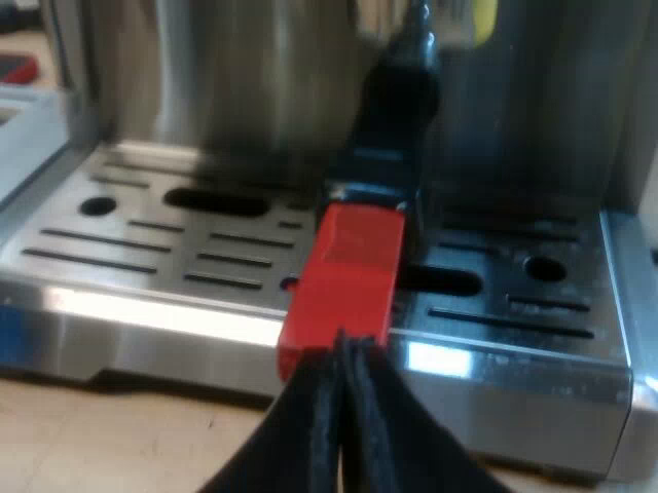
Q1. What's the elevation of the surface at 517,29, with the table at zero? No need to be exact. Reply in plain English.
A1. Measured up from the table, the surface at 517,29 is at 140 millimetres.

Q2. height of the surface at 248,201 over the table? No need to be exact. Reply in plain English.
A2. Relative to the table, the height of the surface at 248,201 is 55 millimetres.

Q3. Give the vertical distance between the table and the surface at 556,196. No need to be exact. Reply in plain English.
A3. The surface at 556,196 is 59 millimetres above the table.

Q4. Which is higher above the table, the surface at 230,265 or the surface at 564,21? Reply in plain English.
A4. The one that's higher is the surface at 564,21.

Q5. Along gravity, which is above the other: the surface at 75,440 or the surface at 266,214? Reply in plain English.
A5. The one that's higher is the surface at 266,214.

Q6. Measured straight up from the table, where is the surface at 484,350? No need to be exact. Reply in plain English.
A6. Relative to the table, the height of the surface at 484,350 is 56 millimetres.

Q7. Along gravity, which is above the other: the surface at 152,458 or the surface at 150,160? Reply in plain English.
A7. Of the surface at 152,458 and the surface at 150,160, the surface at 150,160 is higher.

